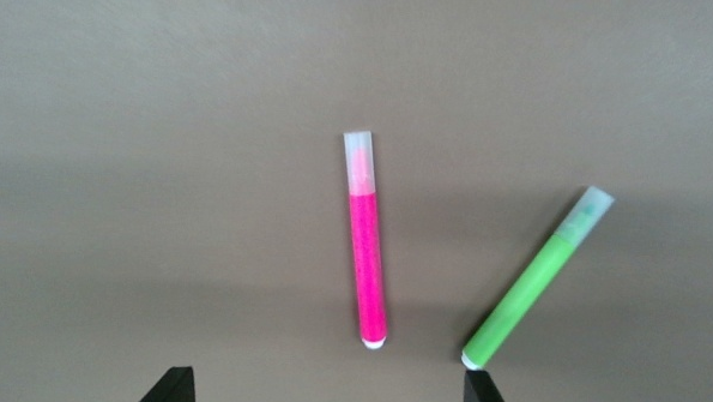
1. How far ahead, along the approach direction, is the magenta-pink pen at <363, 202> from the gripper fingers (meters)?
Roughly 0.112m.
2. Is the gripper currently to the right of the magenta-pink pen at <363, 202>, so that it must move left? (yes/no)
No.
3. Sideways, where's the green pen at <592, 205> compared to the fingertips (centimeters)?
14.3cm right.
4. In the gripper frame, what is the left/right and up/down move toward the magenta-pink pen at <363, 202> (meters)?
0.011m right, 0.053m up.
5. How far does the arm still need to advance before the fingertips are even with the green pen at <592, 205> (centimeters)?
Roughly 10.7cm.
